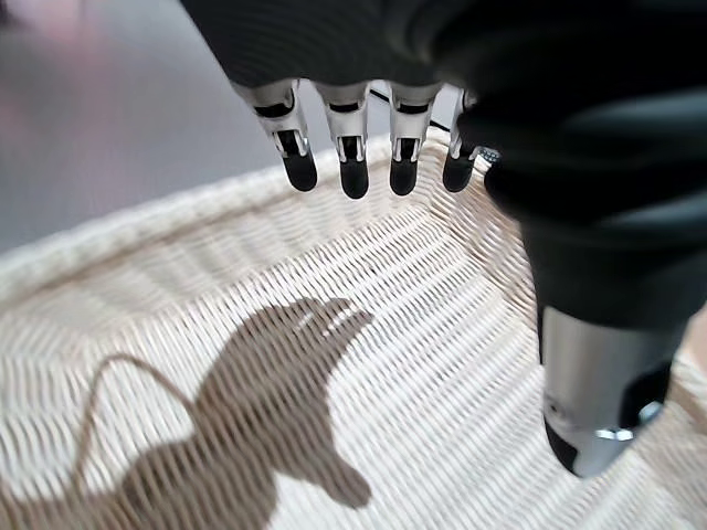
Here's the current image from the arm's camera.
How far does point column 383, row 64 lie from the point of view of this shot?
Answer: Point column 383, row 64 has a depth from the camera of 7.3 centimetres.
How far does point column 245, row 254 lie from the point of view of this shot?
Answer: Point column 245, row 254 has a depth from the camera of 24.0 centimetres.
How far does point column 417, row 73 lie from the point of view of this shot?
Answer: Point column 417, row 73 has a depth from the camera of 7.5 centimetres.
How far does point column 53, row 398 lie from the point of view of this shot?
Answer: Point column 53, row 398 has a depth from the camera of 19.5 centimetres.
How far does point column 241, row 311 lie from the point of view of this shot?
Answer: Point column 241, row 311 has a depth from the camera of 24.0 centimetres.
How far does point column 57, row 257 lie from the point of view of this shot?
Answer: Point column 57, row 257 has a depth from the camera of 18.7 centimetres.
